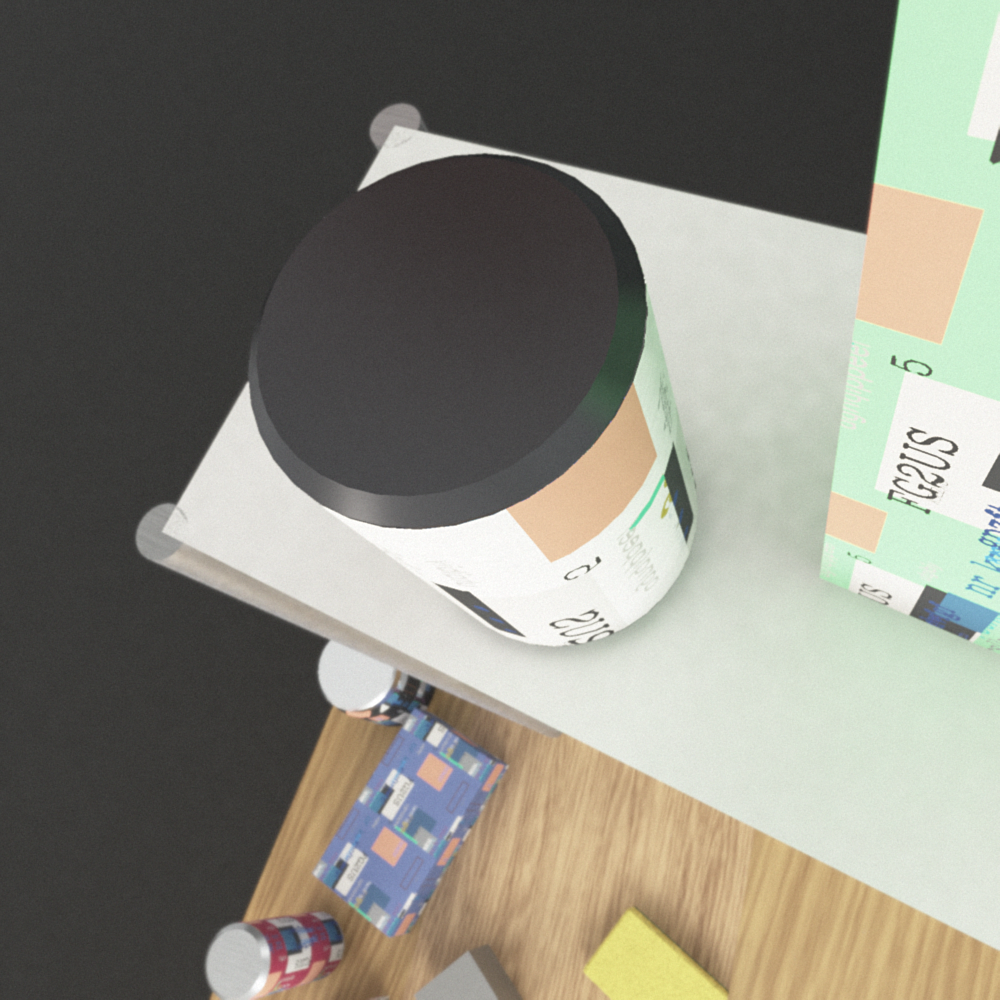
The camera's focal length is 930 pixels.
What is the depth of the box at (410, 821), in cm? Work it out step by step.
Real size ~ 16.2 cm
Opposite edges: (356, 909), (464, 735)
Size in the image = sqrt((464 - 356)**2 + (909 - 735)**2) = 205 px
Depth = focal length * real size / size in the image = 930 * 16.2 / 205 = 73.5 cm
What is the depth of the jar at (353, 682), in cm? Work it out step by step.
Real size ~ 8.8 cm
Opposite edges: (318, 667), (412, 709)
Size in the image = sqrt((412 - 318)**2 + (709 - 667)**2) = 103 px
Depth = focal length * real size / size in the image = 930 * 8.8 / 103 = 79.5 cm
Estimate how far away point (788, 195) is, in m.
1.66
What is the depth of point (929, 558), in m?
0.18
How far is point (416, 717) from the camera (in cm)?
79.0
